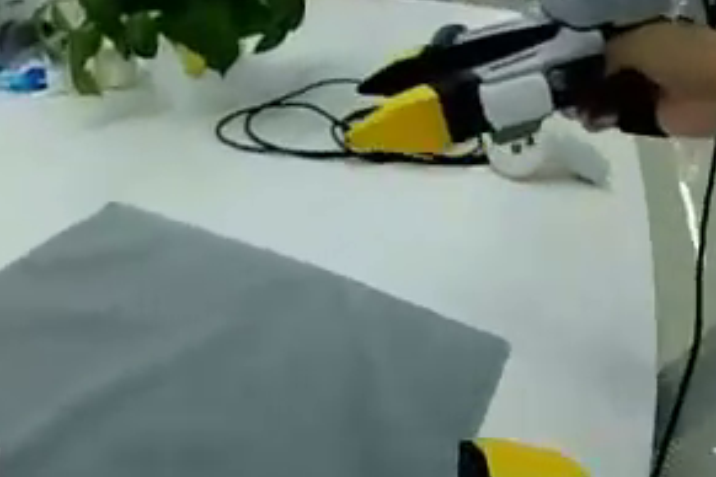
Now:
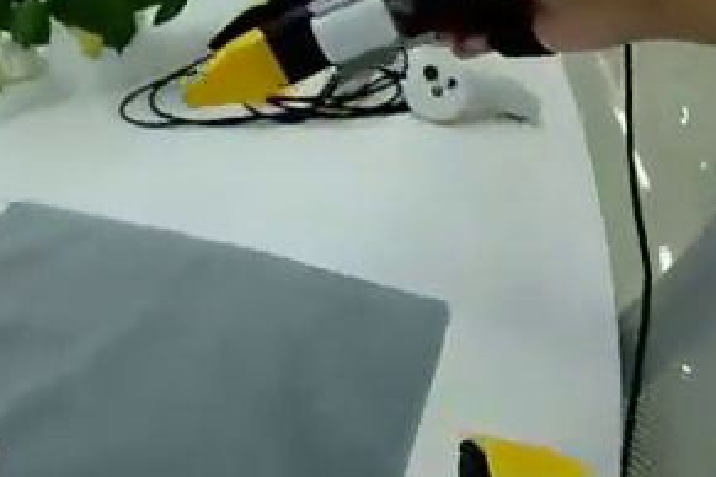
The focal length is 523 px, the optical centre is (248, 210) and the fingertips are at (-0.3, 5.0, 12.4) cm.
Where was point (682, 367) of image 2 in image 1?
[712, 419]
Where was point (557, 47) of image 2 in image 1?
[672, 131]
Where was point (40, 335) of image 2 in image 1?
[128, 328]
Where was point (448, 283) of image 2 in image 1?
[510, 323]
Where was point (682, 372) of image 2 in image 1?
[712, 424]
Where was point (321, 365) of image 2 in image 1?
[385, 386]
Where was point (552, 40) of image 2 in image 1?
[669, 124]
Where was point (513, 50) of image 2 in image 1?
[633, 128]
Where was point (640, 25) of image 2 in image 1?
out of view
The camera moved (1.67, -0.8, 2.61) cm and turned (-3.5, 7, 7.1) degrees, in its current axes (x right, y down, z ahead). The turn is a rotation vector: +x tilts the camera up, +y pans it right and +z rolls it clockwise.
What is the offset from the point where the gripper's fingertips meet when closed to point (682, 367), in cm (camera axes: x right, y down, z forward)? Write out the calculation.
Match in image 1: (712, 419)
Lens distortion: too large to triangulate
Depth by eye ≈ 19.0 cm
Right of the camera ≈ 22.5 cm
Down from the camera ≈ 8.1 cm
From the fingertips = (right, down, depth) - fingertips = (22.5, 8.1, 19.0) - (-0.3, 5.0, 12.4) = (22.8, 3.1, 6.6) cm
Is that point where the fingertips would close? no
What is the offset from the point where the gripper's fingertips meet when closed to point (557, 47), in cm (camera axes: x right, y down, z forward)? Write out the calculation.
Match in image 1: (672, 131)
Lens distortion: too large to triangulate
Depth by eye ≈ 20.6 cm
Right of the camera ≈ 14.5 cm
Down from the camera ≈ -7.7 cm
From the fingertips = (right, down, depth) - fingertips = (14.5, -7.7, 20.6) - (-0.3, 5.0, 12.4) = (14.8, -12.7, 8.2) cm
Is that point where the fingertips would close? no
